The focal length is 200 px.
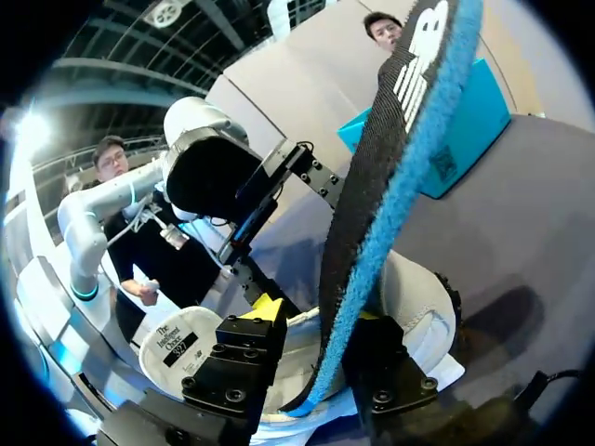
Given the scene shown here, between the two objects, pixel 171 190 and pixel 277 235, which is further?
pixel 277 235

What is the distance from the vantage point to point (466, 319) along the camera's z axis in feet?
0.380

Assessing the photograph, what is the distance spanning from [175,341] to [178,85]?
615.3cm

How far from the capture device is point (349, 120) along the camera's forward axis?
1478mm

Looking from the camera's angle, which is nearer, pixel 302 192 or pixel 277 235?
pixel 277 235

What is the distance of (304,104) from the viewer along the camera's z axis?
4.457 feet

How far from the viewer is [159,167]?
1.520ft

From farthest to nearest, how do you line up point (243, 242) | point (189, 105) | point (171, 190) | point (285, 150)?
point (189, 105), point (243, 242), point (285, 150), point (171, 190)

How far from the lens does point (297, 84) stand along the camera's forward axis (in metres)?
1.287

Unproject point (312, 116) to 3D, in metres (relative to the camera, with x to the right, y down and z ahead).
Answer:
(0.016, -0.907, 1.404)

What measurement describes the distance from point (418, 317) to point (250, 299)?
0.425 feet

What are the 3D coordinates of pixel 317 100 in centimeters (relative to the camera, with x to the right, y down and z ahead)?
(5.5, -105.4, 137.0)

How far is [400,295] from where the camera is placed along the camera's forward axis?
8.0 centimetres

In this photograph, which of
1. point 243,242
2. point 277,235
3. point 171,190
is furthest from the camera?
point 277,235

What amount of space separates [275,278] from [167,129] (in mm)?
378

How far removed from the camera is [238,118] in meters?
1.366

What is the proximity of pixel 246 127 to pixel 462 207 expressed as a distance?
162.4 cm

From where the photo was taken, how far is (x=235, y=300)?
49.7 cm

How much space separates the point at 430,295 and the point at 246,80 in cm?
174.7

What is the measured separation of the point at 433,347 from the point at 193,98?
0.405 meters

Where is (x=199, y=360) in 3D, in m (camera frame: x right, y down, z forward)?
(-0.083, 0.098, 0.103)

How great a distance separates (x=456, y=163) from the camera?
0.729ft

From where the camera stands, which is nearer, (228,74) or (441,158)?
(441,158)
